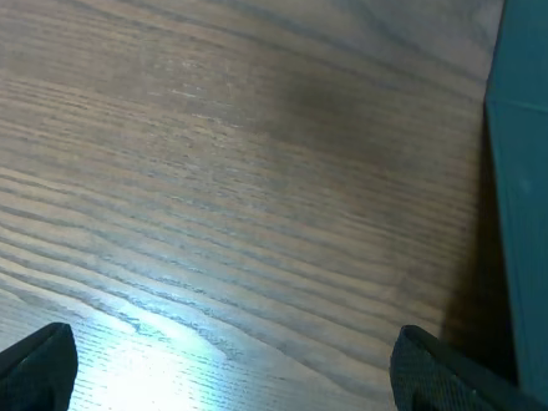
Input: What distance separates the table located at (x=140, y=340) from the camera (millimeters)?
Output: 249 millimeters
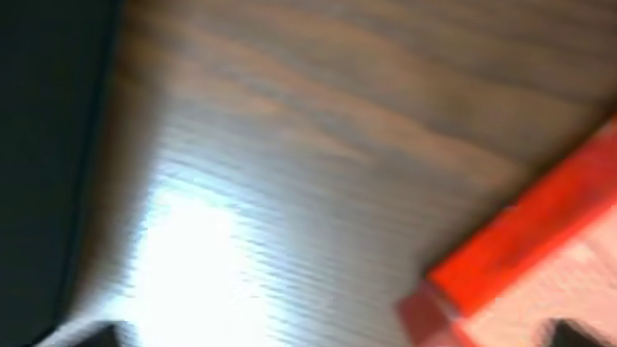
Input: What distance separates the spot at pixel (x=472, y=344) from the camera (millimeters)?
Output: 160 millimeters
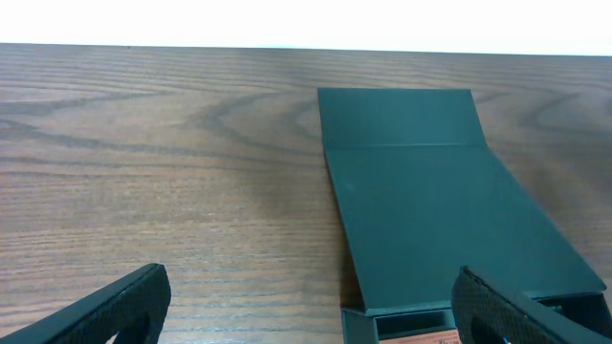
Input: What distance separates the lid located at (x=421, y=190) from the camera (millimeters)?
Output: 308 millimeters
